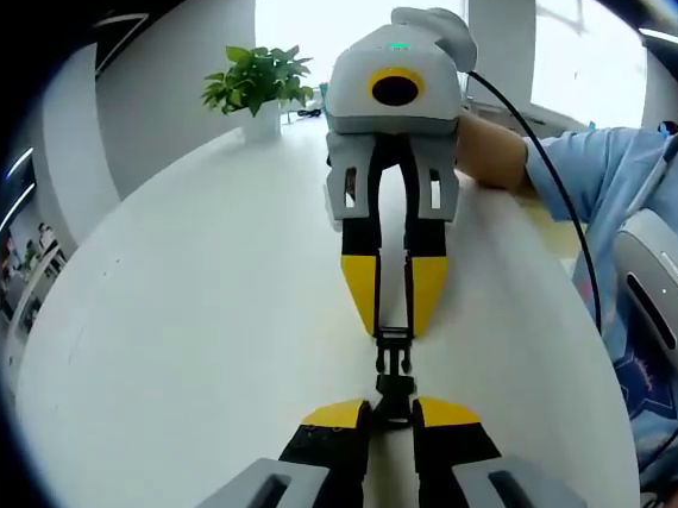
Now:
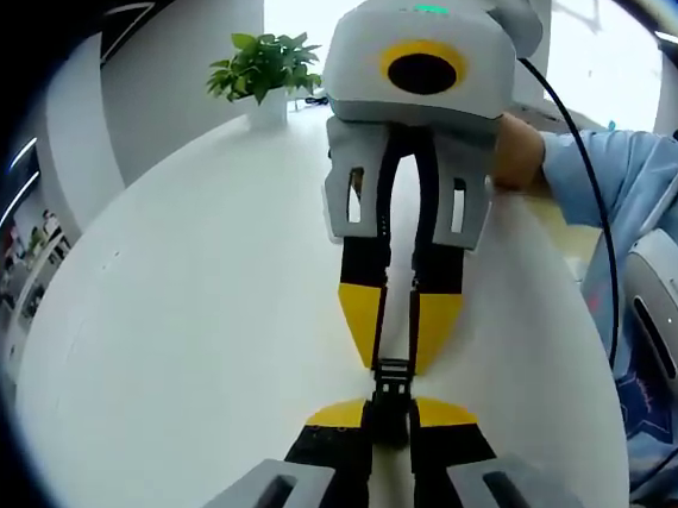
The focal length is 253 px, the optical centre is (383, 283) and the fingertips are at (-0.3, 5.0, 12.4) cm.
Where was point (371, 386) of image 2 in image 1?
[373, 354]
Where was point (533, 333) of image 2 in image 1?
[524, 311]
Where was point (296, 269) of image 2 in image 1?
[297, 266]
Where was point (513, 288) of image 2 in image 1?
[502, 271]
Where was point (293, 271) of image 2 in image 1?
[293, 268]
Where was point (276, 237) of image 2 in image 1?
[276, 239]
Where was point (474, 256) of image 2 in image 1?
[453, 229]
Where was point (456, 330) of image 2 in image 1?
[446, 297]
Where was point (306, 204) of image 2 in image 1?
[301, 210]
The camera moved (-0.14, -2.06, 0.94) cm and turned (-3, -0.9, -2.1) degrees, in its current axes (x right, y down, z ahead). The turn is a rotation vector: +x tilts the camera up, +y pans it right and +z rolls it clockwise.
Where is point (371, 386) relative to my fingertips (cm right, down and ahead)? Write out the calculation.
Match in image 1: (373, 354)
Lens distortion: too large to triangulate
Depth by eye: about 13.4 cm
Right of the camera: about -0.7 cm
Down from the camera: about 5.8 cm
From the fingertips = (right, down, depth) - fingertips = (-0.7, 5.8, 13.4) - (-0.3, 5.0, 12.4) = (-0.4, 0.8, 1.0) cm
If I closed now, would that point be between the fingertips? maybe
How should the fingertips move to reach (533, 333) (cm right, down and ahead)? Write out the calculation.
Match in image 1: (524, 311)
Lens distortion: too large to triangulate
Depth by eye: about 15.4 cm
Right of the camera: about 10.7 cm
Down from the camera: about 3.6 cm
From the fingertips = (right, down, depth) - fingertips = (10.7, 3.6, 15.4) - (-0.3, 5.0, 12.4) = (11.0, -1.4, 3.0) cm
If I closed now, would that point be between the fingertips? no
